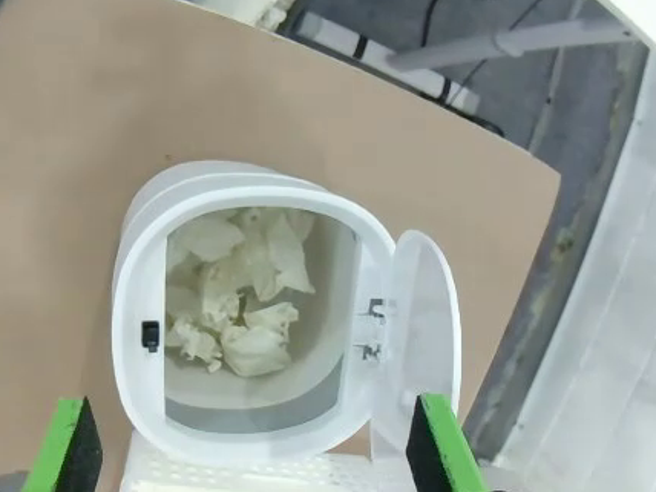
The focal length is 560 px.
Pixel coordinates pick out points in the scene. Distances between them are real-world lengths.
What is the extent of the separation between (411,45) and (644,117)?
0.814 meters

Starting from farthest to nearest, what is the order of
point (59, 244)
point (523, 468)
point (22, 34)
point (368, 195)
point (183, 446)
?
point (523, 468)
point (368, 195)
point (59, 244)
point (22, 34)
point (183, 446)

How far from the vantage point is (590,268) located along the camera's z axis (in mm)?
1559

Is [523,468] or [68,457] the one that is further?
[523,468]

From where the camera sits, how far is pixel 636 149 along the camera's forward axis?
1.515 metres

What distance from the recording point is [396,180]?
1.277ft

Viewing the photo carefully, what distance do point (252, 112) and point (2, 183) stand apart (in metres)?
0.163

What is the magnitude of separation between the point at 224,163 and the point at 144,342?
14.8cm

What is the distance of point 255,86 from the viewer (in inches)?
13.38

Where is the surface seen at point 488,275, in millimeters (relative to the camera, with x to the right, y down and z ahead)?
(129, 23, 437)

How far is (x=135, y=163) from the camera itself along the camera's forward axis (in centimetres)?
32.5

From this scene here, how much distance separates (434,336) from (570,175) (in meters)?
1.568

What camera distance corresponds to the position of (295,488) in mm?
403

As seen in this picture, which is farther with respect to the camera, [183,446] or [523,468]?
[523,468]

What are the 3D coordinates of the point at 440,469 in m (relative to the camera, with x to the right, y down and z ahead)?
(0.024, 0.047, 0.109)

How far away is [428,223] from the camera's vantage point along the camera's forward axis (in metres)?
0.406

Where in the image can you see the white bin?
(258, 327)

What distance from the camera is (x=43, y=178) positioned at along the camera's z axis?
0.308 meters
